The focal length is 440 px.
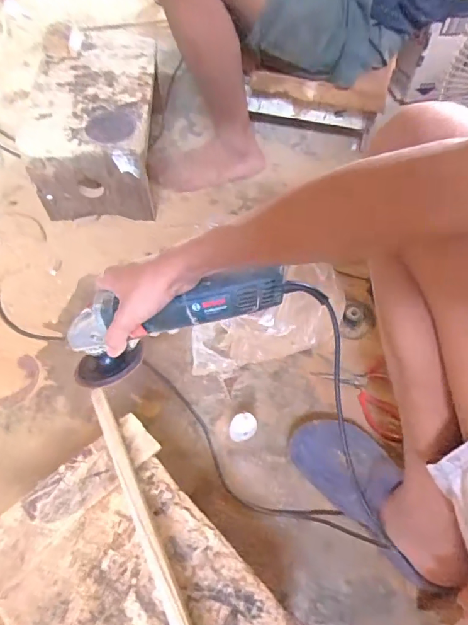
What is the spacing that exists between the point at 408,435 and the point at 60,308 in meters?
0.64

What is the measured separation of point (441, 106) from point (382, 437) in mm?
499

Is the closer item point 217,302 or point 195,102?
point 217,302

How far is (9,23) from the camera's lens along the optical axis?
1.37 m

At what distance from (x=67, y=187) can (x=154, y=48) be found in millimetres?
390

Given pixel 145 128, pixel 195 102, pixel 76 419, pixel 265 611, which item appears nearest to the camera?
pixel 265 611

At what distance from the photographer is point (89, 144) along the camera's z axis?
77.5 cm

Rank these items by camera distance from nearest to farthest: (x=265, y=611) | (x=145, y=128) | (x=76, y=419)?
(x=265, y=611), (x=76, y=419), (x=145, y=128)

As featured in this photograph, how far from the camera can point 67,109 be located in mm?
826

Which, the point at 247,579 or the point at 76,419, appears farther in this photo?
the point at 76,419

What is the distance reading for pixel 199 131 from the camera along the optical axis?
1.10 m

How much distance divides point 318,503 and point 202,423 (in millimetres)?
216

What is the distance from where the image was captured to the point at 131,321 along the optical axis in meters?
0.48

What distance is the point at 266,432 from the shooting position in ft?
2.35

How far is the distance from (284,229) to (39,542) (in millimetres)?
414

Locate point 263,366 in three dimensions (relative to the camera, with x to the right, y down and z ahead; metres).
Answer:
(0.051, 0.095, 0.775)

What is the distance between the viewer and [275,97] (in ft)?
3.17

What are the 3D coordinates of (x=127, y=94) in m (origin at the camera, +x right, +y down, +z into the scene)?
(-0.208, -0.424, 0.858)

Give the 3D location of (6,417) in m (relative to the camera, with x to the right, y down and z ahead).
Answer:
(-0.371, 0.171, 0.718)

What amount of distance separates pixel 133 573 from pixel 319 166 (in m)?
0.92

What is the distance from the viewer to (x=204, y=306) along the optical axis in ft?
1.62

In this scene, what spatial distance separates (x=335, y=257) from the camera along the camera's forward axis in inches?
15.90
